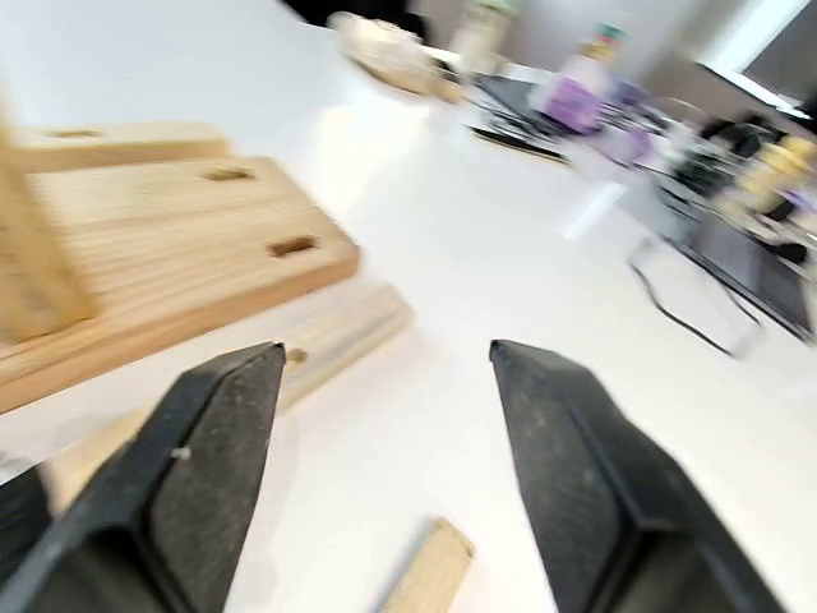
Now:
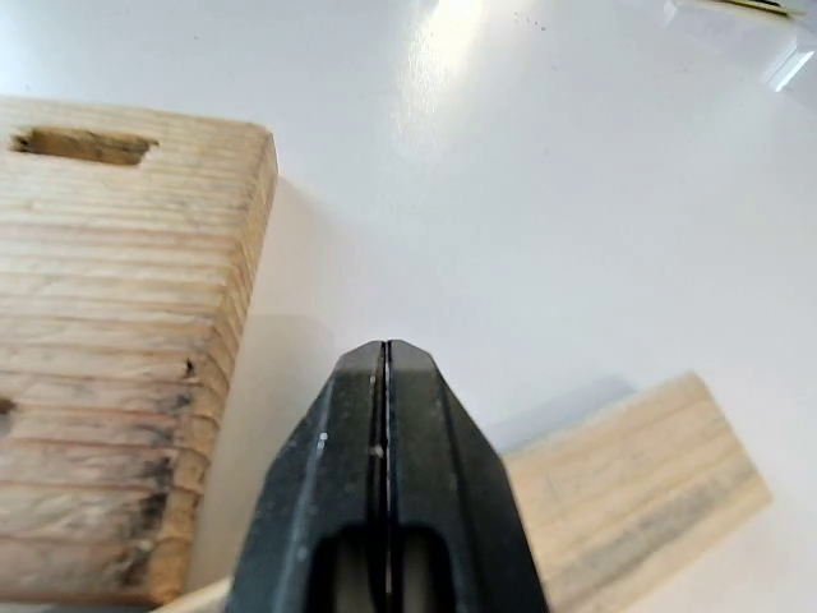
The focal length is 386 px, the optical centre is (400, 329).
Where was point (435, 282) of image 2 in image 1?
[329, 293]
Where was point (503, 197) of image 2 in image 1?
[363, 256]
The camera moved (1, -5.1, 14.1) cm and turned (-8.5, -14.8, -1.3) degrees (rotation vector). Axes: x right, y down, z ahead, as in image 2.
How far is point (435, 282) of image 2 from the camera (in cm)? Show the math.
Match in image 1: (329, 293)
Lens distortion: small
Corrected for the turn = (329, 293) rotated by (8.5, 14.8, 1.3) degrees = (431, 234)
Shift in y = 234 - 282 = -48 px
Pixels from centre = 234 - 329 = -95 px
Depth = (focal length × move down - pixels from centre × move ahead) / shift = (386 × (-5.1) - (-95) × 14.1) / (-48) = (-1968.6 - (-1339.5)) / (-48) = -629.1 / (-48) = 13.1 cm
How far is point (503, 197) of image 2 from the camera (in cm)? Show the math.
Match in image 1: (363, 256)
Lens distortion: small
Corrected for the turn = (363, 256) rotated by (8.5, 14.8, 1.3) degrees = (467, 193)
Shift in x = 467 - 503 = -36 px
Pixels from centre = 467 - 400 = 67 px
Depth = (focal length × move right - pixels from centre × move ahead) / shift = (386 × 1 - 67 × 14.1) / (-36) = (386 - 944.7) / (-36) = -558.7 / (-36) = 15.5 cm
